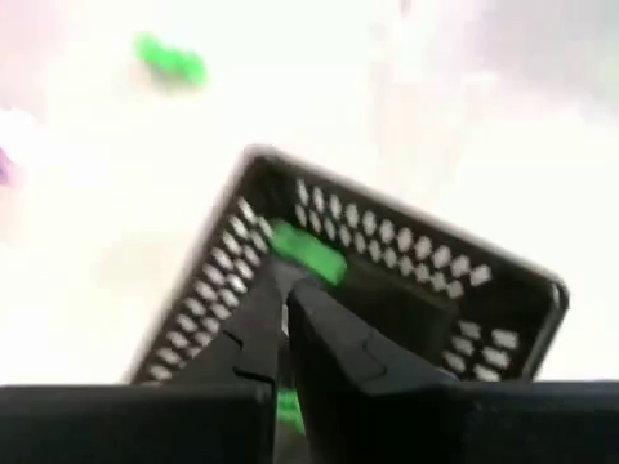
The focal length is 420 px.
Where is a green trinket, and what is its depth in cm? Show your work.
Position in the image: (304, 251)
Edges: (273, 232), (344, 273)
Span in pixels = sqrt((344 - 273)**2 + (273 - 232)**2) = 82 px
Real span ~ 3.6 cm
Distance = focal length * real span / span in pixels = 420 * 3.6 / 82 = 18.4 cm
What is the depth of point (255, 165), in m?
0.152
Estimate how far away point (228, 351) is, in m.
0.068
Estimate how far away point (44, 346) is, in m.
0.209
